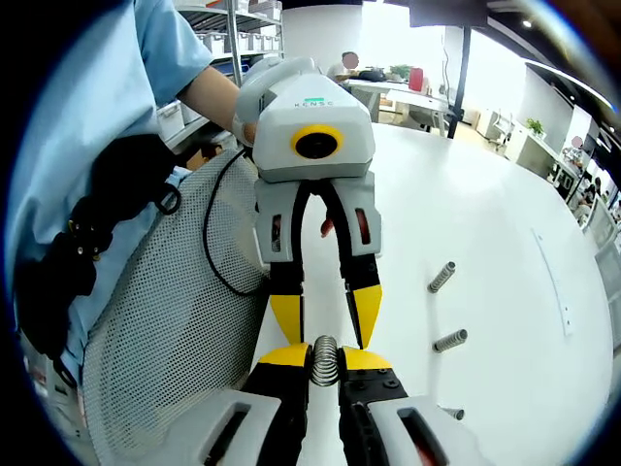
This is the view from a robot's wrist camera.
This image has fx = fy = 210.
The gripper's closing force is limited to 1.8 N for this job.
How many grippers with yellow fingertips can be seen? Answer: Two
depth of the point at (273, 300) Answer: Approx. 13.4 cm
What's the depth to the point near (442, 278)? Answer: Approx. 21.8 cm
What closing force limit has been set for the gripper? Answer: The closing force limit is 1.8 N.
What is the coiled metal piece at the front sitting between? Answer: Two yellow-tipped gripper fingers
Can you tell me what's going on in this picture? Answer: Two grippers with yellow-tipped fingers are over a white table, one of them holding a metal spring, with a person in light blue beside them and a bright room behind.
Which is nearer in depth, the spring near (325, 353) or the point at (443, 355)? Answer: The spring near (325, 353)
